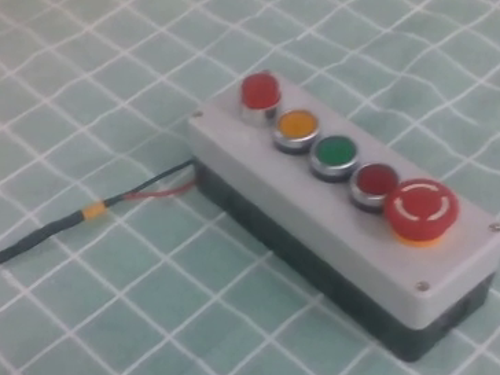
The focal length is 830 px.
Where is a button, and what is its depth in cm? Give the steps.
Pixel: (421, 208)
Edges: (396, 234), (444, 185)
Apparent span = √((444 − 396)² + (234 − 185)²) = 69 px
Physical span ≈ 3.9 cm
Depth = focal length × physical span ÷ apparent span = 830 × 3.9 ÷ 69 = 46.9 cm
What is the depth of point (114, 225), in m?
0.564
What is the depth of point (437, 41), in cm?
66.2
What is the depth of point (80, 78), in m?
0.665
